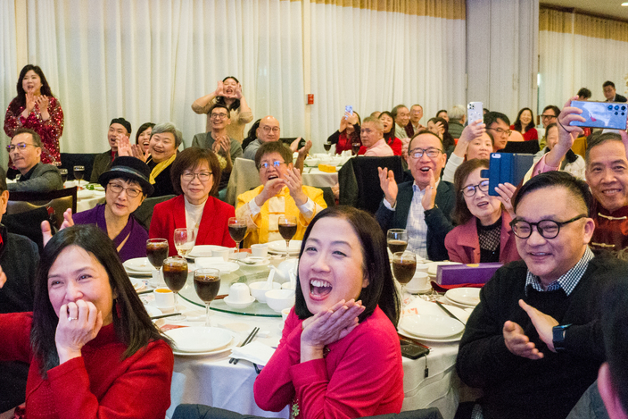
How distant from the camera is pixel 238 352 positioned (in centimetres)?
178

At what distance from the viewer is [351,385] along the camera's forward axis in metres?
1.46

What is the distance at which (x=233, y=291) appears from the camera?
2.19 m

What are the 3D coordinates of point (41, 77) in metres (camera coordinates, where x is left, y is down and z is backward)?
(2.48, -1.20, -5.87)

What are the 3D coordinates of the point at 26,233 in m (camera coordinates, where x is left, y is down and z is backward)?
(1.23, 0.10, -2.77)

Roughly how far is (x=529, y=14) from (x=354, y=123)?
4.18 meters

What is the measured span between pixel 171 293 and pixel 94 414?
2.81ft

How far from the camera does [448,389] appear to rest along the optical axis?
187cm

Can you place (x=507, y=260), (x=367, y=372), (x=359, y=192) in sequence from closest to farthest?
(x=367, y=372) → (x=507, y=260) → (x=359, y=192)

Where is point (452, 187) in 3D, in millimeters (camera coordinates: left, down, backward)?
(-749, -121, -3572)

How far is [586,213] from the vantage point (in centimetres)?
179

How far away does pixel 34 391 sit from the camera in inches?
59.9

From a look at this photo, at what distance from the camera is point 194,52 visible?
7353mm

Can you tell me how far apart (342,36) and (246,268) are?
21.8ft

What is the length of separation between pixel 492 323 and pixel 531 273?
0.56 ft

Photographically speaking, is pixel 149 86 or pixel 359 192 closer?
pixel 359 192

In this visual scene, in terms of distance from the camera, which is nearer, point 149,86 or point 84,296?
point 84,296

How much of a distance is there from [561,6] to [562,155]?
34.6 feet

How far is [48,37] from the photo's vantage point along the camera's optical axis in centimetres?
628

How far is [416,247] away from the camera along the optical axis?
3308 mm

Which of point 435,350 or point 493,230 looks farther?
point 493,230

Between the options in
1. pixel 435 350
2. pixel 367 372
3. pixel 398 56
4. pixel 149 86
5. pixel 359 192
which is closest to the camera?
pixel 367 372

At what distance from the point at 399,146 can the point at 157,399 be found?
6.16m
